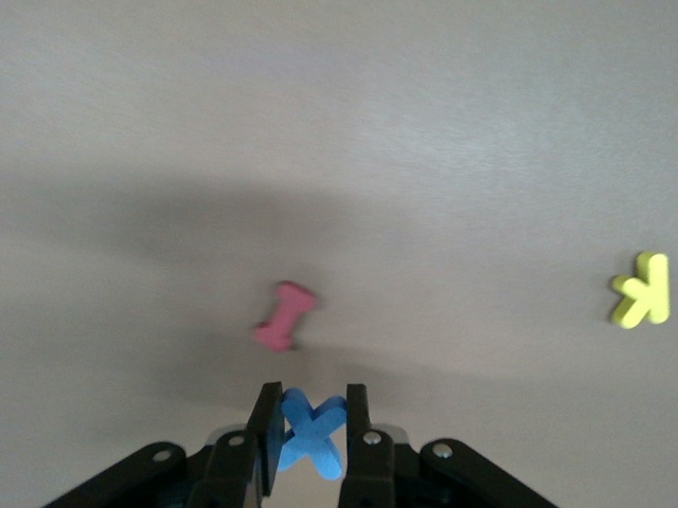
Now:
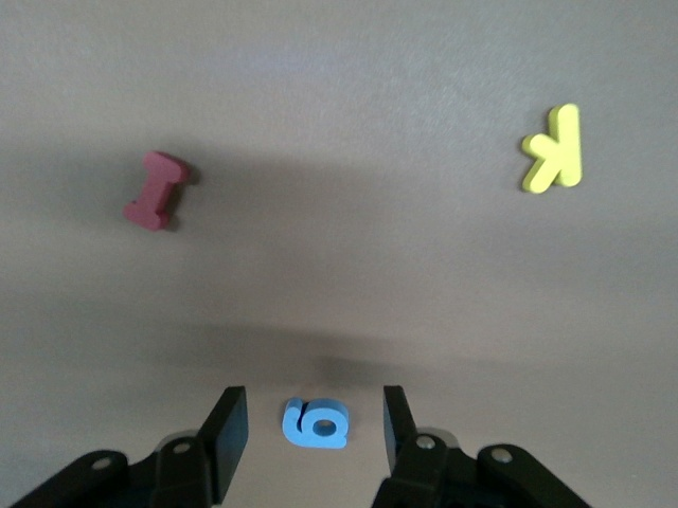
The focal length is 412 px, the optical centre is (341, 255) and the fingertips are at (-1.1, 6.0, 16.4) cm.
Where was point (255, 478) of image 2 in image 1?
out of view
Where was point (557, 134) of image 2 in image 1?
[648, 278]
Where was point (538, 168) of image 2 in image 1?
[630, 306]
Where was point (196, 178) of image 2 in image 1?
[320, 304]
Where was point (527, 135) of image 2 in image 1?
[617, 276]
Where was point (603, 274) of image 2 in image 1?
out of view
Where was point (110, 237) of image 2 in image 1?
[239, 355]
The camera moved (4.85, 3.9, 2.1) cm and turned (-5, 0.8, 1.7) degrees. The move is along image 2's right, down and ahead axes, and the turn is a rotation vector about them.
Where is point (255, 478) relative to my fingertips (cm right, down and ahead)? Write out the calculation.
Same point in image 1: out of view, so can't triangulate
Depth by eye ≈ 21.5 cm
Right of the camera ≈ -4.5 cm
Down from the camera ≈ 11.8 cm
From the fingertips = (right, down, depth) - fingertips = (-4.5, 11.8, 21.5) - (-1.1, 6.0, 16.4) = (-3.4, 5.8, 5.1) cm
Between the fingers? no
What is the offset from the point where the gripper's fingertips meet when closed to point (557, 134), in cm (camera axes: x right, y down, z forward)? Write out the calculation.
Same point in image 1: (648, 278)
Lens distortion: small
Corrected for the turn = (648, 278) rotated by (5, -0.8, -1.7) degrees = (639, 233)
Disparity in y = 233 - 134 = 99 px
Pixels from centre = 233 - 255 = -22 px
Depth = (focal length · move down - pixels from centre · move ahead) / disparity = (412 · 3.9 - (-22) · 2.1) / 99 = (1606.8 - (-46.2)) / 99 = 1653 / 99 = 16.7 cm
Right of the camera = (x - centre x) · depth / focal length = (557 - 341) · 16.7 / 412 = 8.8 cm
Down from the camera = (y - centre y) · depth / focal length = (134 - 255) · 16.7 / 412 = -4.9 cm
From the fingertips = (right, down, depth) - fingertips = (8.8, -4.9, 16.7) - (-1.1, 6.0, 16.4) = (9.9, -10.9, 0.3) cm
Between the fingers? no
